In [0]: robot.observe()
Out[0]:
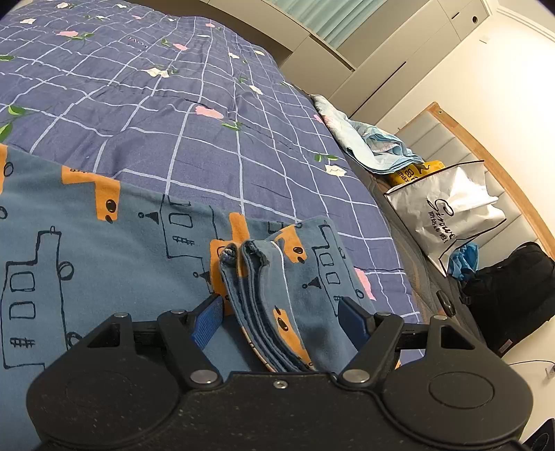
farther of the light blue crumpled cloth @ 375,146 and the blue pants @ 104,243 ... the light blue crumpled cloth
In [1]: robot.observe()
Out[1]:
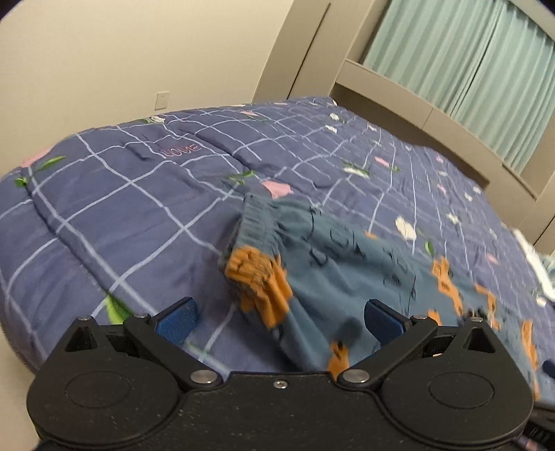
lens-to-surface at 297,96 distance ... 66.7 inches
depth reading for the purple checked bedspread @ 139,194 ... 7.3 inches
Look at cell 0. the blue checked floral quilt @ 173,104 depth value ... 10.3 inches
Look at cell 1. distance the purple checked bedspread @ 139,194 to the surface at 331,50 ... 72.9 inches
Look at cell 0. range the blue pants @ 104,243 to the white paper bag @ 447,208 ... 30.3 inches
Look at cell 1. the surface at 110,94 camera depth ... 30.7 inches
